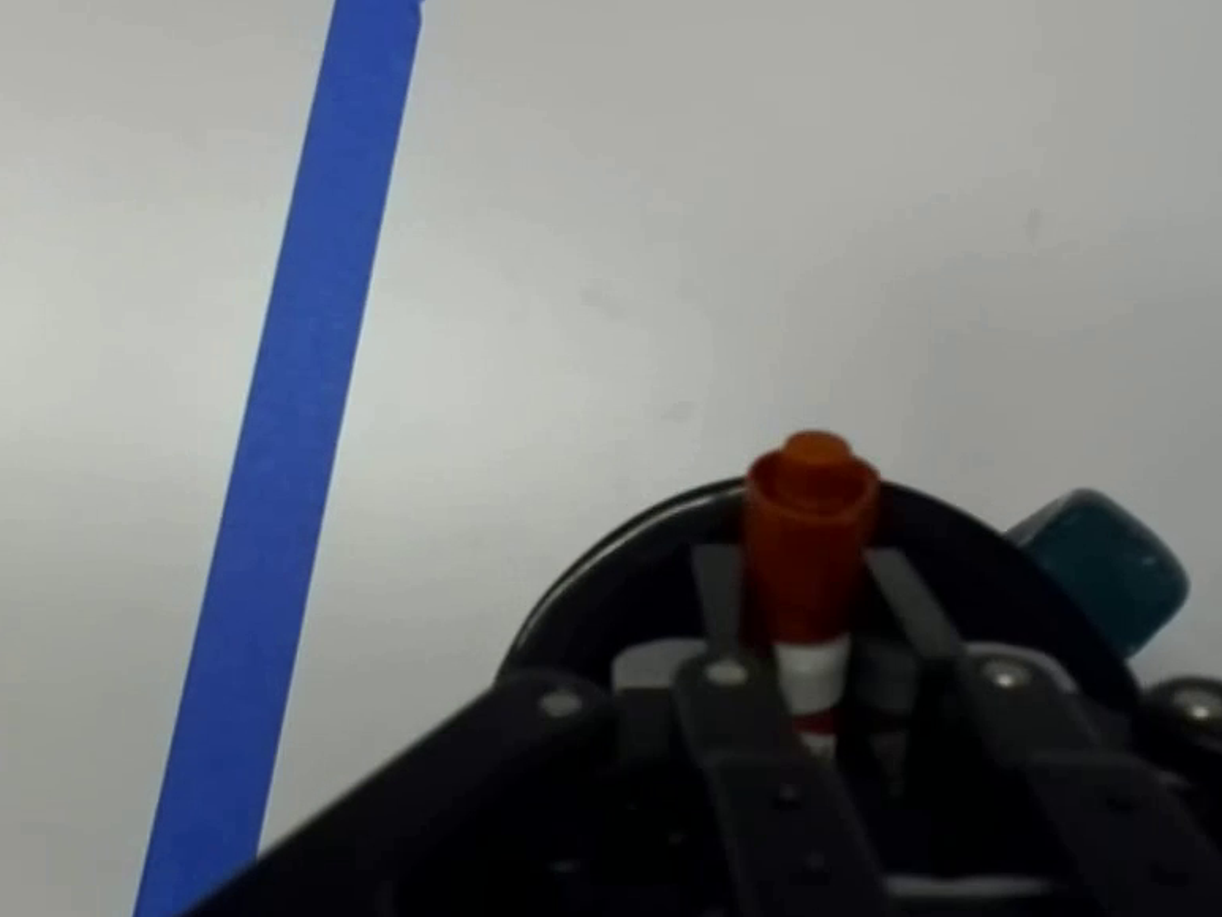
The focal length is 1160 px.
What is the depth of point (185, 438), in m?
0.278
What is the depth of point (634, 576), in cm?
18.6
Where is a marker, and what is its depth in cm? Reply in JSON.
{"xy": [810, 549], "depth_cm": 15.2}
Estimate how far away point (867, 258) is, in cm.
28.6
